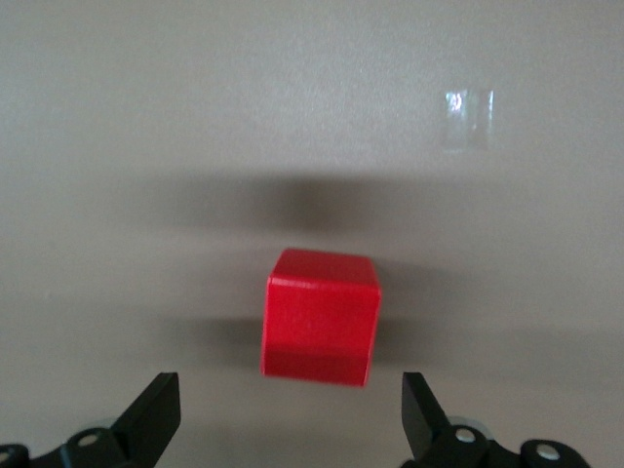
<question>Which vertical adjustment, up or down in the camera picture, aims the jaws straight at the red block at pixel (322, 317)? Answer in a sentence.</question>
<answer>For the jaws to point directly at the red block at pixel (322, 317), the camera frame direction is up.</answer>
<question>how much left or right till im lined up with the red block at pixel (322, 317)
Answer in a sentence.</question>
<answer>Laterally, the red block at pixel (322, 317) lies away from the gripper tips by 1.3 cm right.</answer>
